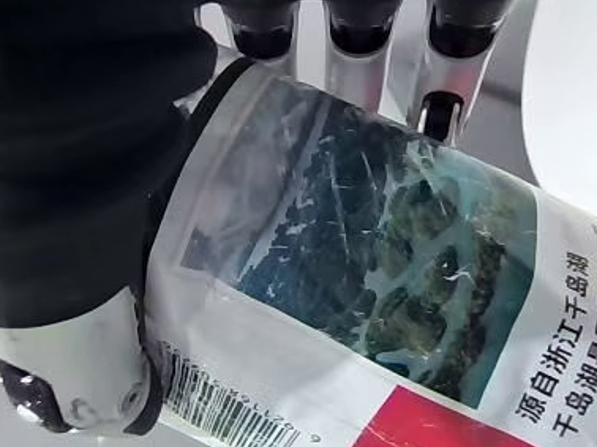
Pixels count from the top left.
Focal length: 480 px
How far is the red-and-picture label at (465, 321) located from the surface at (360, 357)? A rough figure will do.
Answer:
2 cm
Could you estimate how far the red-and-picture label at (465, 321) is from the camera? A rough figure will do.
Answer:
8 cm
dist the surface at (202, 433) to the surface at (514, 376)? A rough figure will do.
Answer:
6 cm
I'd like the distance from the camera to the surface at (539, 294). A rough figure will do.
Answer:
8 cm
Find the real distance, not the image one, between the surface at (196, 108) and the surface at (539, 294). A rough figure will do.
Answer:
7 cm
